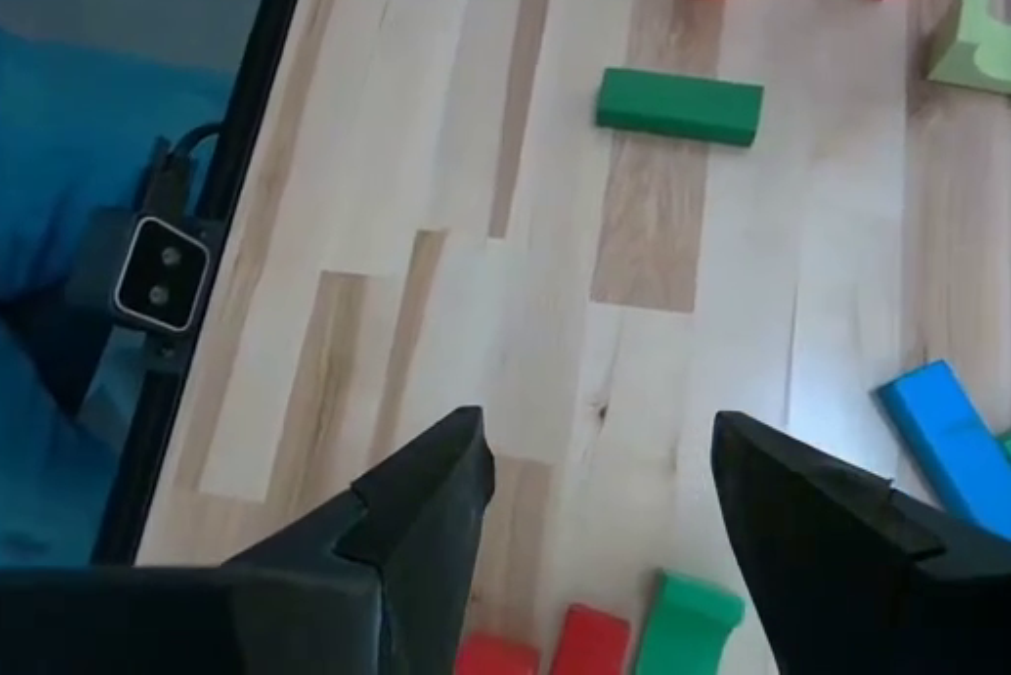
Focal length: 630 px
Prompt: The green bar at (675, 106) length (inches)?
Response: roughly 2.9 inches

Prompt: Let's figure out how wide the green bar at (675, 106) is. In inches, please.
Response: roughly 1.1 inches

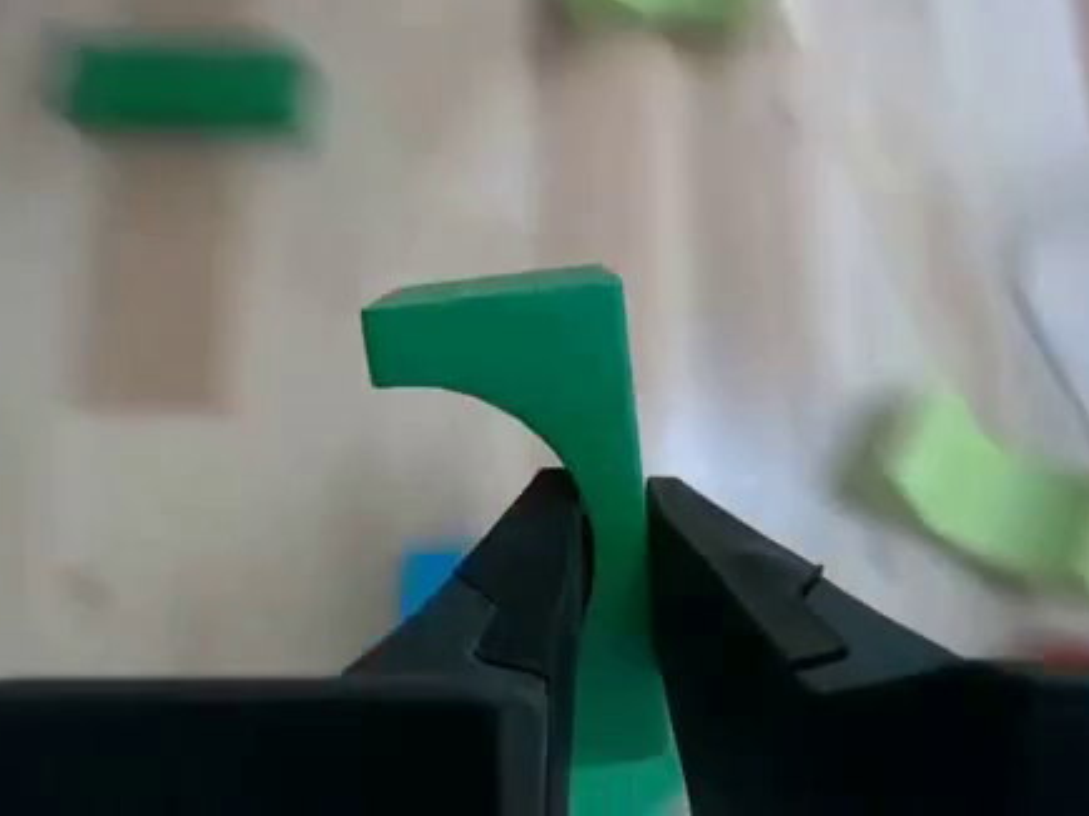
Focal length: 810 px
Prompt: The dark green block at (146, 84) length (inches)?
Response: roughly 3.0 inches

Prompt: Let's figure out how wide the dark green block at (146, 84) is. In inches, please.
Response: roughly 1.1 inches

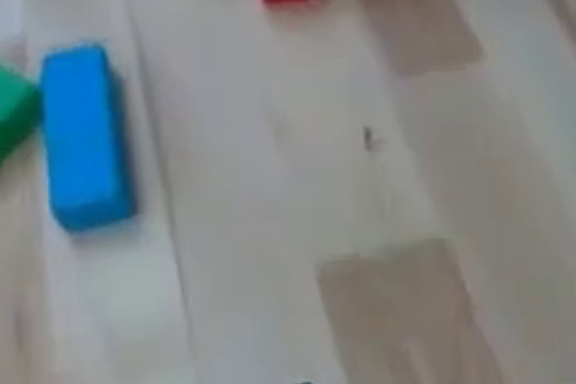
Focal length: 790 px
Prompt: Let's figure out how wide the blue bar at (86, 176) is. In inches, please.
Response: roughly 1.0 inches

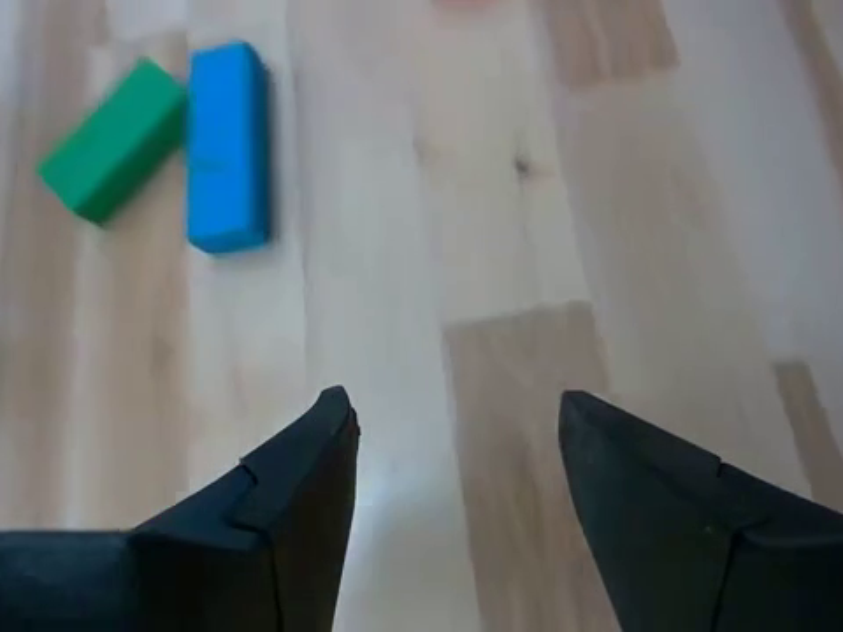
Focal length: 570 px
Prompt: Let's figure out how wide the green block at (106, 158) is. In inches, please.
Response: roughly 1.2 inches

